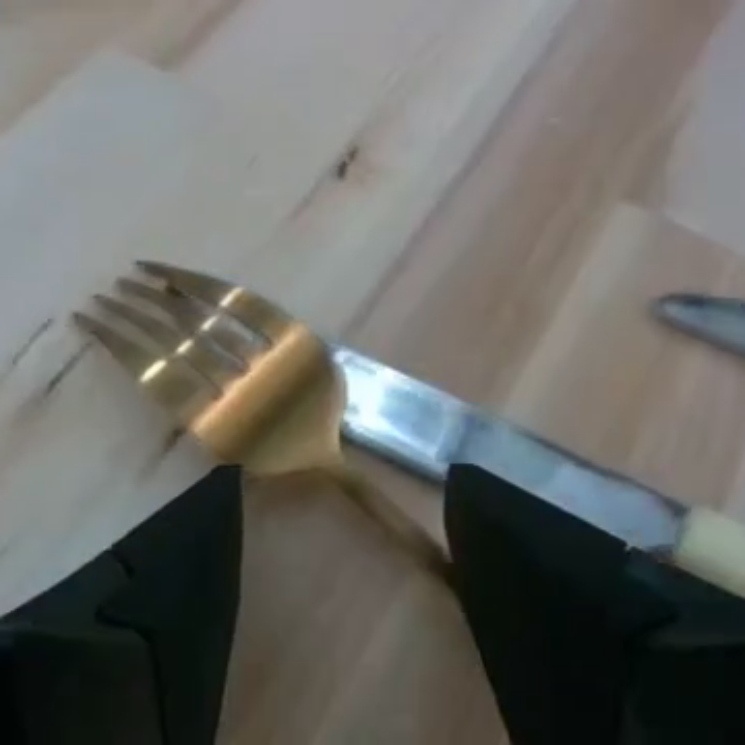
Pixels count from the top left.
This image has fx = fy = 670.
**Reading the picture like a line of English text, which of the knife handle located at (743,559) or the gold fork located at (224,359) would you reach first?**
the gold fork

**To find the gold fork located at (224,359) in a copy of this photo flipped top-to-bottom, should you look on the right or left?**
left

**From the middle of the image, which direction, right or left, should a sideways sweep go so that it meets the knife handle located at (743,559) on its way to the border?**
right

